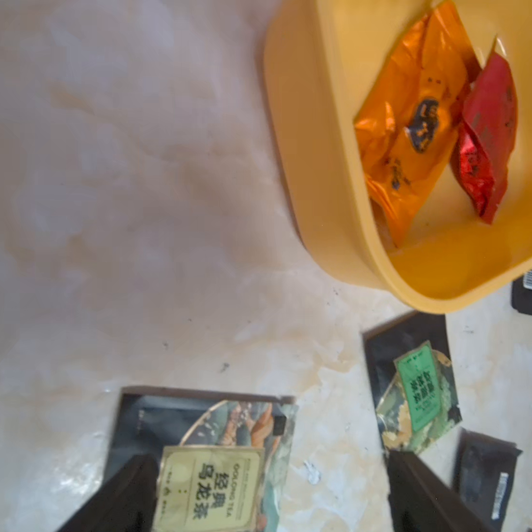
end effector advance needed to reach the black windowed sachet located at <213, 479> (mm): 42
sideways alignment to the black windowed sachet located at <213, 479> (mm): 29 left
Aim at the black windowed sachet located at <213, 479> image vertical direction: down
